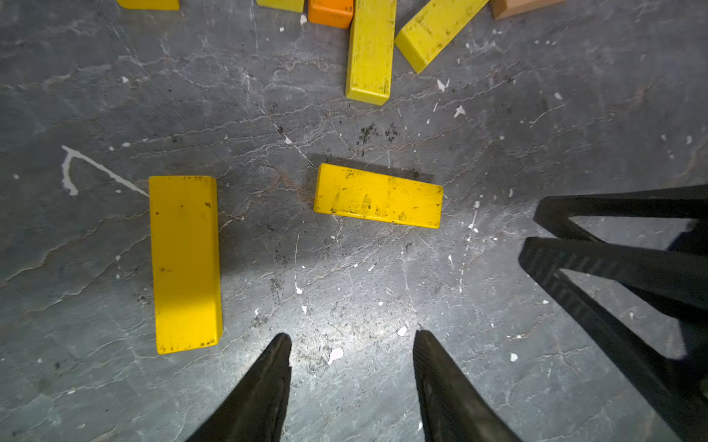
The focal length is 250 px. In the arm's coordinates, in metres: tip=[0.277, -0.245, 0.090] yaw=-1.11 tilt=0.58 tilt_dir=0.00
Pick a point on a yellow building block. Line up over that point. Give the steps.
Yellow building block: at (431, 30)
Spot straight below the gripper: (321, 296)
Offset right in the picture ~ 0.076 m
Offset up in the picture ~ 0.176 m
Picture right, in the arm's axes = (cos(yaw), sin(yaw)) = (cos(-1.11), sin(-1.11)) = (0.445, -0.896)
Picture up, in the arm's axes = (-sin(yaw), cos(yaw)) = (0.896, 0.445)
Move = offset right * picture right + offset up * picture up = 0.076 * (0.445, -0.896) + 0.176 * (0.896, 0.445) = (0.192, 0.010) m
Target = tip + move = (0.277, -0.245) + (0.192, 0.010) = (0.469, -0.235) m
Distance to move = sqrt(0.192**2 + 0.010**2) = 0.192 m
Lined up to begin with (within 0.02 m)? 0.192 >= 0.02, so no
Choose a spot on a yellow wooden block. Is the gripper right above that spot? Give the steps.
Yellow wooden block: at (367, 77)
Spot straight below the gripper: (321, 296)
Offset right in the picture ~ 0.028 m
Offset up in the picture ~ 0.138 m
Picture right, in the arm's axes = (cos(yaw), sin(yaw)) = (cos(-1.11), sin(-1.11)) = (0.445, -0.896)
Picture up, in the arm's axes = (-sin(yaw), cos(yaw)) = (0.896, 0.445)
Move = offset right * picture right + offset up * picture up = 0.028 * (0.445, -0.896) + 0.138 * (0.896, 0.445) = (0.136, 0.036) m
Target = tip + move = (0.277, -0.245) + (0.136, 0.036) = (0.413, -0.209) m
Distance to move = sqrt(0.136**2 + 0.036**2) = 0.141 m
Lined up (within 0.02 m)? 0.141 >= 0.02, so no
